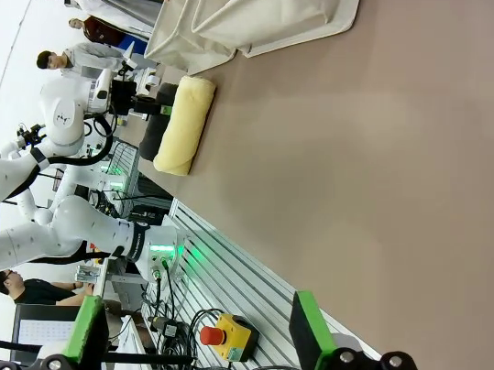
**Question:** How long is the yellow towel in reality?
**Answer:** Around 8.1 inches.

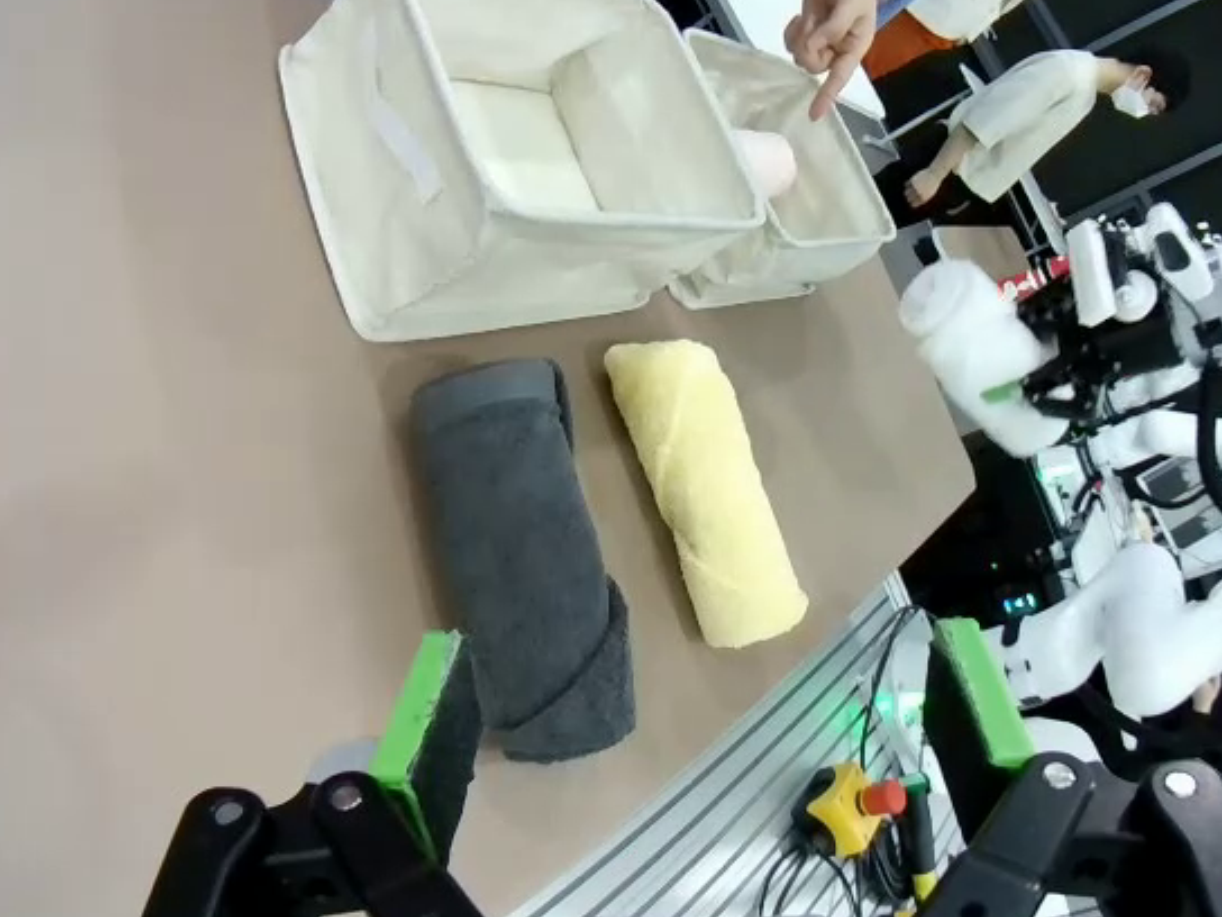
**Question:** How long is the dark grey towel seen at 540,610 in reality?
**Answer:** Around 7.8 inches.

